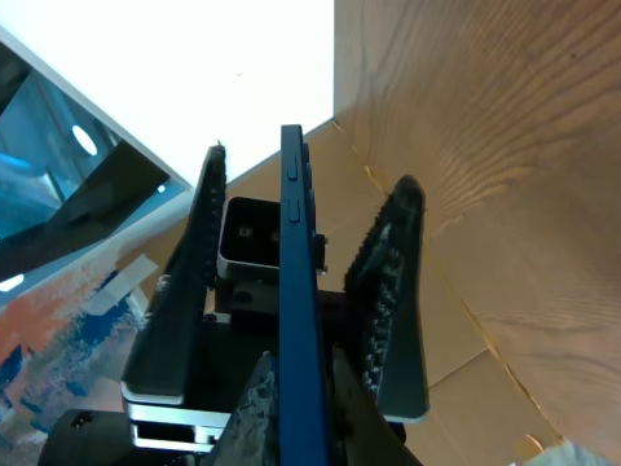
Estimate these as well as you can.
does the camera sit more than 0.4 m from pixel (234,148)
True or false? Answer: True
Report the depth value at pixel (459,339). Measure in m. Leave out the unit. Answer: 0.890
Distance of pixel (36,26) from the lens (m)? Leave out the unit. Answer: 0.379
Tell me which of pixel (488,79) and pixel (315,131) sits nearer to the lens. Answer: pixel (488,79)
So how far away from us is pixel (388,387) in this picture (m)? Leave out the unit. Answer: 0.136
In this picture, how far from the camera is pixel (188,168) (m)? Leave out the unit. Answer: 0.793
